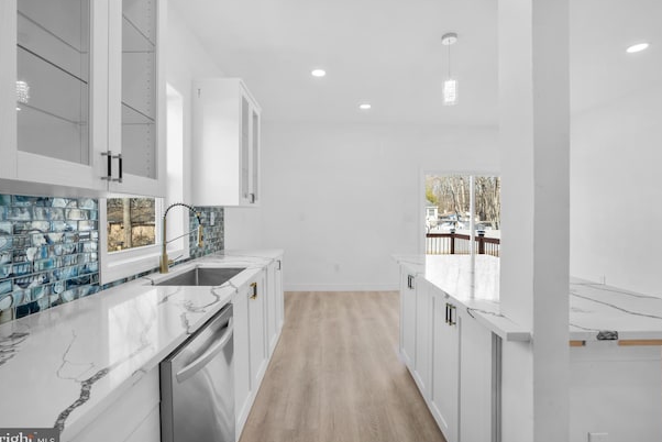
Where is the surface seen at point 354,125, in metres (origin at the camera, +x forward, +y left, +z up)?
(5.52, -0.39, 1.58)

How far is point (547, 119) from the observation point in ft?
3.58

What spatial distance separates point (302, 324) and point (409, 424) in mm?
1984

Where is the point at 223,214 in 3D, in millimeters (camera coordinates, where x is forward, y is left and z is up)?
(3534, 1128, 65)

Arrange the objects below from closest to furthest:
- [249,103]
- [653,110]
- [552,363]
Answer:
1. [552,363]
2. [249,103]
3. [653,110]

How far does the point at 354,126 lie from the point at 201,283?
389cm

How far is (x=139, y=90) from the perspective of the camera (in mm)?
1416

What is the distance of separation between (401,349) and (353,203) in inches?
119

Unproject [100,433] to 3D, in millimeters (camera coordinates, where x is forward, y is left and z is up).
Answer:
(714, 485, -448)

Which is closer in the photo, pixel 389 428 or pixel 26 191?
pixel 26 191

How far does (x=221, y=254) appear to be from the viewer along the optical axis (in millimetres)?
3151

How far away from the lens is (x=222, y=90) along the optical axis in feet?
8.88

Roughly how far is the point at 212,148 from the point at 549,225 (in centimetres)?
242

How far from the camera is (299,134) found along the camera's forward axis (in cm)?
549

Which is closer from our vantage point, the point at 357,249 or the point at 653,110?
the point at 653,110

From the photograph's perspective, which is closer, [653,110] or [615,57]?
[615,57]

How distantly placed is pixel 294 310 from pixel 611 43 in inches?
169

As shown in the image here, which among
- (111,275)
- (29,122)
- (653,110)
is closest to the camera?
(29,122)

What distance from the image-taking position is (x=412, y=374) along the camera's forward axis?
8.16ft

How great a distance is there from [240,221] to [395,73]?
2461mm

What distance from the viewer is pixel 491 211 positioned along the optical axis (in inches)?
220

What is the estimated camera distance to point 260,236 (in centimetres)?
535

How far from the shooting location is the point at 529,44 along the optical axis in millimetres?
1103
